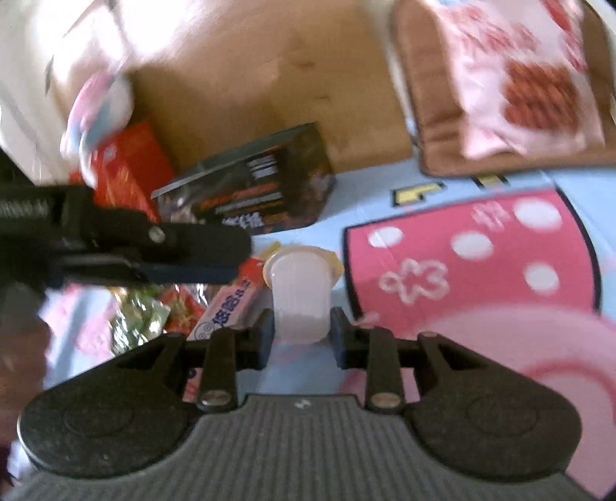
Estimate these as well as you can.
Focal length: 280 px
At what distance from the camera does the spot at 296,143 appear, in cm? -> 26.1
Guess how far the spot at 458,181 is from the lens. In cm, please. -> 23.8
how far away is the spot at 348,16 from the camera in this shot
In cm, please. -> 27.3
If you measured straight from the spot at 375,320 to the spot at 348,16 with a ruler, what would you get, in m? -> 0.356
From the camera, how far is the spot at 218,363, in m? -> 0.072
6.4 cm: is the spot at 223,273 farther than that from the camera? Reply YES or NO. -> YES
